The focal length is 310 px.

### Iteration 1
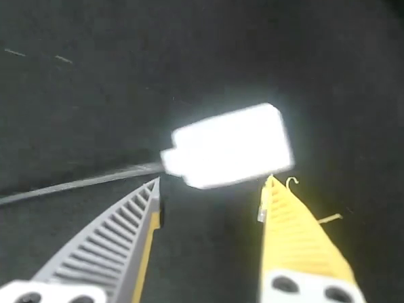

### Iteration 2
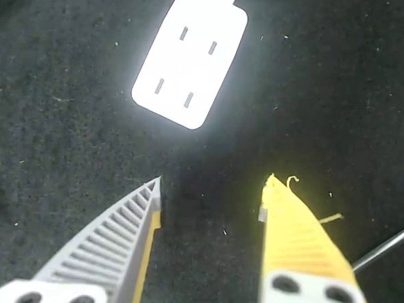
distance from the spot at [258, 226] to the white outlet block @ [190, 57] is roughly 81 mm
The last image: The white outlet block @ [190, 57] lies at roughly 111 mm from the camera.
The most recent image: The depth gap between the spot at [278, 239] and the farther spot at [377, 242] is 55 mm.
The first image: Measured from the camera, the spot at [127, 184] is 165 mm away.
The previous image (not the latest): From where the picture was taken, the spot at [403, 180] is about 172 mm away.
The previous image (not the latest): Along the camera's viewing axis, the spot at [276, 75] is 169 mm out.
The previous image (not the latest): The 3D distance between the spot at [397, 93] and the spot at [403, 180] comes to 48 mm.
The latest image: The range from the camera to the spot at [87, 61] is 129 mm.
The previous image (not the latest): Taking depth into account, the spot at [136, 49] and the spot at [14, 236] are 118 mm apart.
